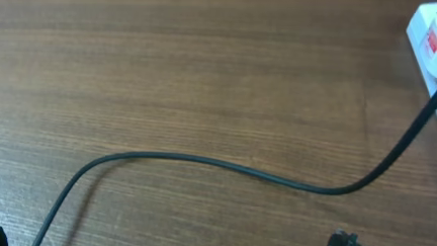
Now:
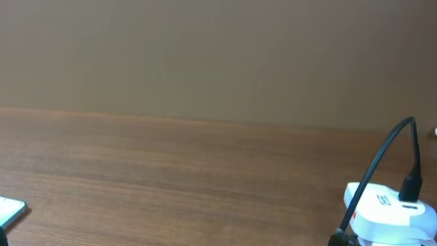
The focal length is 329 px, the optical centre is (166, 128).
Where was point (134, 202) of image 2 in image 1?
[121, 55]
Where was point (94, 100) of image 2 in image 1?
out of view
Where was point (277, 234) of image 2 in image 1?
[313, 82]
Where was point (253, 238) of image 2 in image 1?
[280, 89]
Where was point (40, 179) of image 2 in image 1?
[2, 35]
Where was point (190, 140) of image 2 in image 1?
out of view
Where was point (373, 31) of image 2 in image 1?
out of view
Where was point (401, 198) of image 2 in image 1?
out of view
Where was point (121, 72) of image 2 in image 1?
out of view
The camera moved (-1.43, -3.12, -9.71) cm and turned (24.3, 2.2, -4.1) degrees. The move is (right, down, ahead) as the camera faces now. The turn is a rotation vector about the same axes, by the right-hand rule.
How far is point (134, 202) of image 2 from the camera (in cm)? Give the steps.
Match in image 1: (121, 55)
Lens distortion: small
With the camera's turn undone = (121, 55) rotated by (-24.3, -2.2, 4.1) degrees = (108, 193)
Parallax in x = 108 - 134 = -26 px
Pixels from centre = 108 - 166 = -58 px
Depth = (focal length * move right - pixels from centre * move ahead) / parallax = (329 * (-1.43) - (-58) * (-9.71)) / (-26) = (-470.47 - 563.18) / (-26) = -1033.65 / (-26) = 39.8 cm
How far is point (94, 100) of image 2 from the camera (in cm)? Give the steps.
Match in image 1: out of view, so can't triangulate
Depth ≈ 66.8 cm
